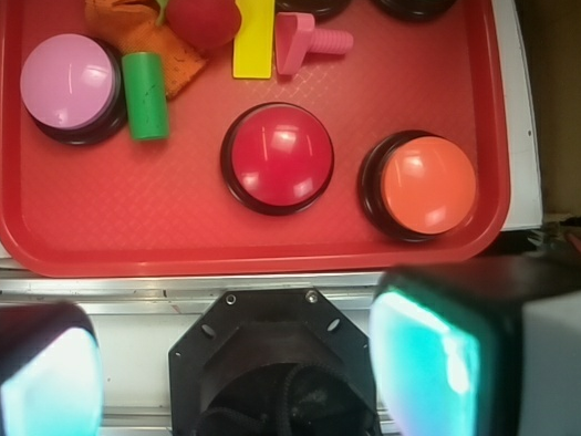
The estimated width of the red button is three inches.
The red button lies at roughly ten inches from the camera.
